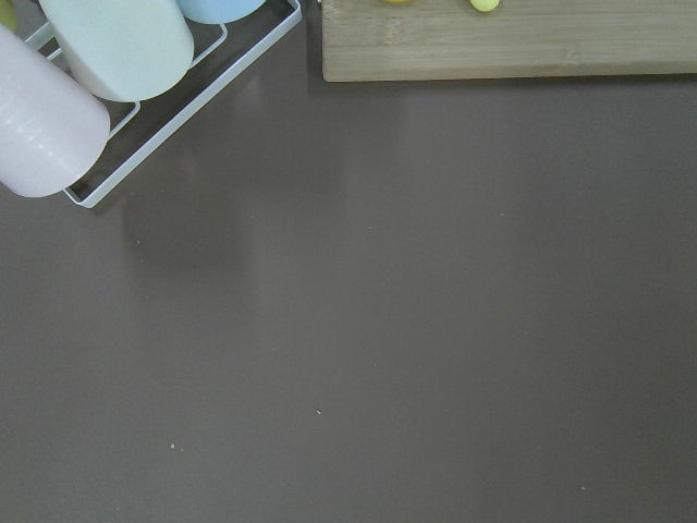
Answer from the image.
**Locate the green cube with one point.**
I can't see the green cube here.

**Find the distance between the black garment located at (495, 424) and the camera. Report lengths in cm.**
I can't find the black garment in this picture.

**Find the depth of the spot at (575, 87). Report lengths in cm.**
38.9 cm

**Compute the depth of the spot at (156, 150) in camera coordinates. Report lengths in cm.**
39.2 cm

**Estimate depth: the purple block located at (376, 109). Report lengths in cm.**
I'd need a view that shows the purple block, and this one doesn't.

